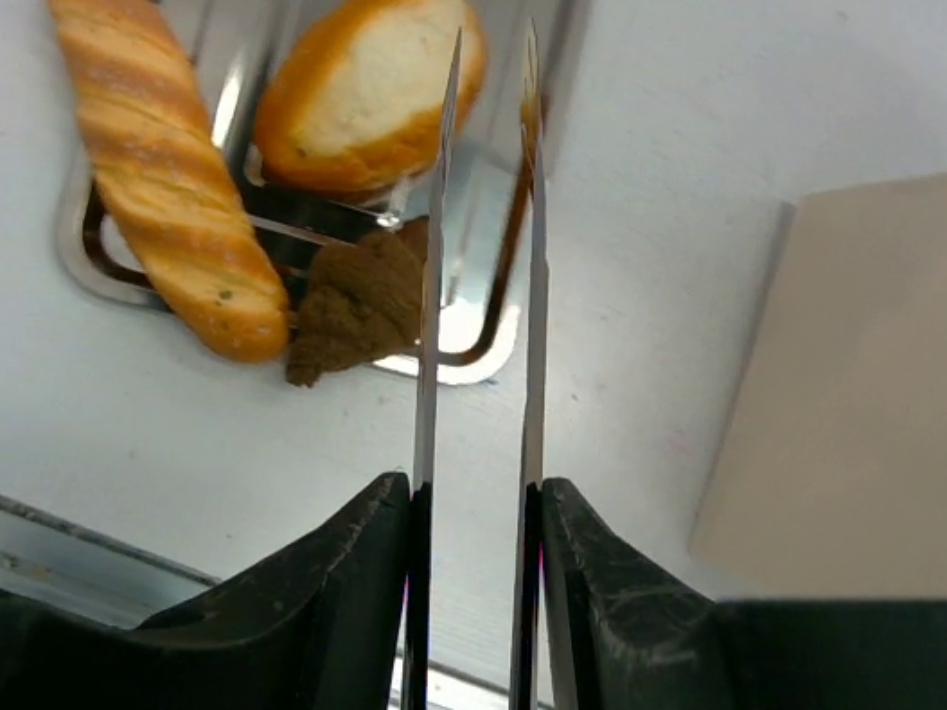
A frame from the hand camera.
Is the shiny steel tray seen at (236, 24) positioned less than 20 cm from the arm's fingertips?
No.
